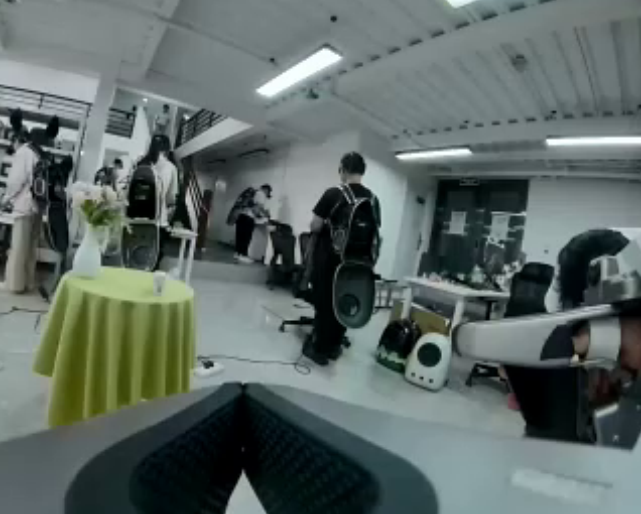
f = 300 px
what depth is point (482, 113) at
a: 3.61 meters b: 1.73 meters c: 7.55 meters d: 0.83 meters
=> a
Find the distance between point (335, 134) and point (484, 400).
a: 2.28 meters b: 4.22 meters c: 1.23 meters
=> b
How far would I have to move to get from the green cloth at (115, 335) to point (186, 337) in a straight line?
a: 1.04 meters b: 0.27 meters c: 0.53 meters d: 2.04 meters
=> b
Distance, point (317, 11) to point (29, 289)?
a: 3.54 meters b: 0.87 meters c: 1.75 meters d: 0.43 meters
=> a
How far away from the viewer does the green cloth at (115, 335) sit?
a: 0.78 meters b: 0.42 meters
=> a
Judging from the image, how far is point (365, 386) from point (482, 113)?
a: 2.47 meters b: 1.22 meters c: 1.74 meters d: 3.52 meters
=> d
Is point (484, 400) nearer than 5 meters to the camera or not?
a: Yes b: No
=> a
